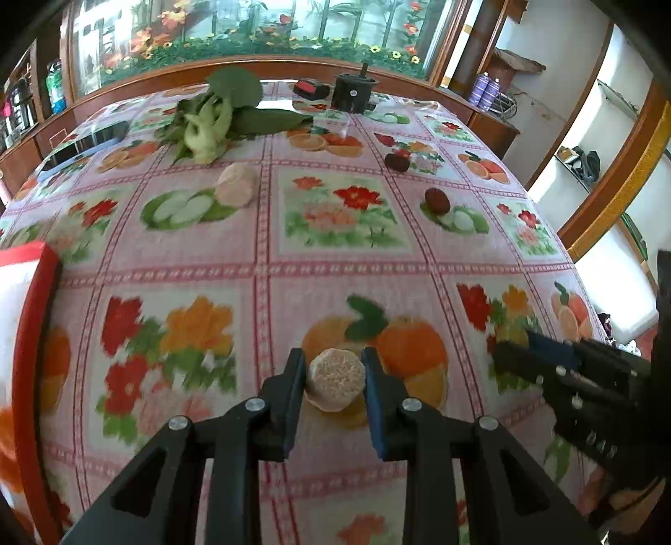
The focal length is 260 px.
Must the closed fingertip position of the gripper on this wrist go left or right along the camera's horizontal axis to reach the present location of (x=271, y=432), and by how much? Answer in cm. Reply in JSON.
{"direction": "left", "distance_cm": 1.9}

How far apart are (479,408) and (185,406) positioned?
0.559 feet

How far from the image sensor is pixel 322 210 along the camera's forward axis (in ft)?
0.63

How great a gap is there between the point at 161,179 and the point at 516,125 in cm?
174.9

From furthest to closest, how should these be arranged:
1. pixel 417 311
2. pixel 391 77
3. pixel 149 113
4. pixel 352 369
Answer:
pixel 391 77 → pixel 149 113 → pixel 417 311 → pixel 352 369

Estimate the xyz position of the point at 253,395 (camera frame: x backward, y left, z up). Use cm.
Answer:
(-11.6, 3.9, -5.3)

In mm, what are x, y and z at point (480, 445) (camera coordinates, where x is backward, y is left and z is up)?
(-56, -44, -46)

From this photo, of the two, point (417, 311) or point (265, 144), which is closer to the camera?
point (417, 311)

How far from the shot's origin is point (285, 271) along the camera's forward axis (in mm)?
157

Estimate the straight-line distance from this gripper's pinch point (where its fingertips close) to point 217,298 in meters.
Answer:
0.07

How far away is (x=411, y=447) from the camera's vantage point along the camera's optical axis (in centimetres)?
6.5

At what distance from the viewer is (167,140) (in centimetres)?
20.3

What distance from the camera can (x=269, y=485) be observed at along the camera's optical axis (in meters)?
0.09

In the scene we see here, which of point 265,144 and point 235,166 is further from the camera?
point 265,144

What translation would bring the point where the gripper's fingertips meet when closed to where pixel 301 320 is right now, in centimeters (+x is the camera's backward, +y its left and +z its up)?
(-1.2, 1.7, 1.7)

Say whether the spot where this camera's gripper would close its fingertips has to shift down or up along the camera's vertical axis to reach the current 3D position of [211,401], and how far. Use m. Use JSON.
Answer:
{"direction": "down", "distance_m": 0.021}

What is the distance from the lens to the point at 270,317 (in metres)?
0.14

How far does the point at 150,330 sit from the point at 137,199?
0.13 m

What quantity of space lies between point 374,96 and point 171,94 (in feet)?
1.31

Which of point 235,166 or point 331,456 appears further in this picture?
point 235,166

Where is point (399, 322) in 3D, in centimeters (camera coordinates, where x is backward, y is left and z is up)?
(-15.4, -4.1, -2.1)

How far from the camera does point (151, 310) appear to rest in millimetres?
125

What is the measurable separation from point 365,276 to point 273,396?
0.10 meters

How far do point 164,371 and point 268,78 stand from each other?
1.16 meters

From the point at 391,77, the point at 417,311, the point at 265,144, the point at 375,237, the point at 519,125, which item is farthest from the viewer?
the point at 519,125

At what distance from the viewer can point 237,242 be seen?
0.16 metres

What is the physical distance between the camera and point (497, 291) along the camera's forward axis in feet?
0.61
